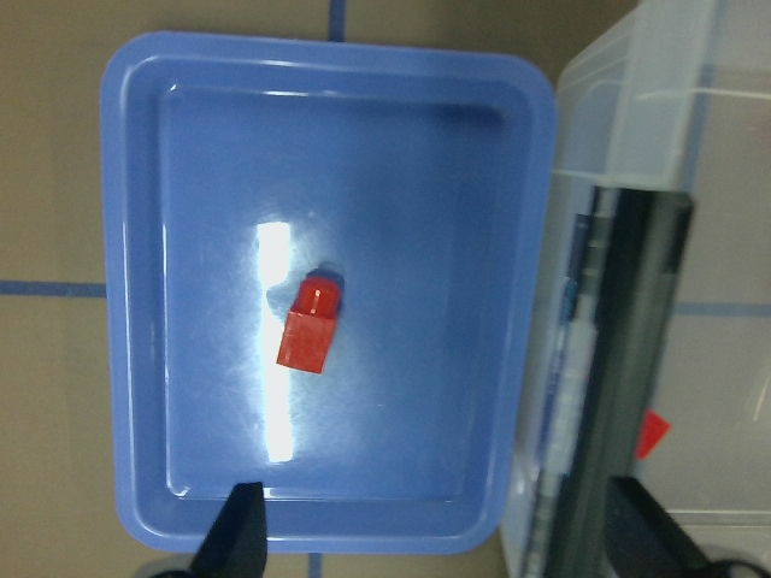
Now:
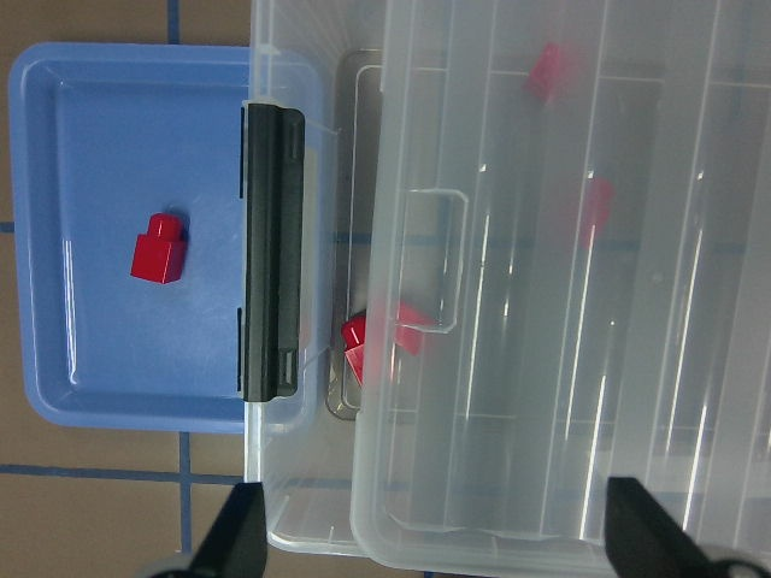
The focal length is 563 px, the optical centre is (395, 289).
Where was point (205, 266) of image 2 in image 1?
[363, 343]
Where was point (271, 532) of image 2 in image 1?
out of view
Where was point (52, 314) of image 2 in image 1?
[151, 410]
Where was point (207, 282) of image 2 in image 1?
[365, 362]
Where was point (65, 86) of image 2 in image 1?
[175, 94]
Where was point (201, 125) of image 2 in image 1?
[372, 157]
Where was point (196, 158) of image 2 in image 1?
[362, 201]
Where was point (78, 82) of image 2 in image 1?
[195, 89]
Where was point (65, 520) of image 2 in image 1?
out of view
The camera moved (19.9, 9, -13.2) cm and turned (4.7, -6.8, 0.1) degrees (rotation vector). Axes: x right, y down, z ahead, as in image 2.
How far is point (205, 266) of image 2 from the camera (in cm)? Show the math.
In image 1: (363, 343)
Lens distortion: small
Corrected for the turn = (363, 343) rotated by (-4.7, 6.8, -0.1) degrees = (430, 390)
Shift in x = 430 − 205 = 225 px
Pixels from centre = 430 − 395 = 35 px
Depth = (focal length × move right − pixels from centre × move ahead) / shift = (563 × 19.9 − 35 × (-13.2)) / 225 = (11203.7 − (-462)) / 225 = 11665.7 / 225 = 51.8 cm
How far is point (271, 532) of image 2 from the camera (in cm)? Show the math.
In image 1: out of view, so can't triangulate
Depth ≈ 34.8 cm
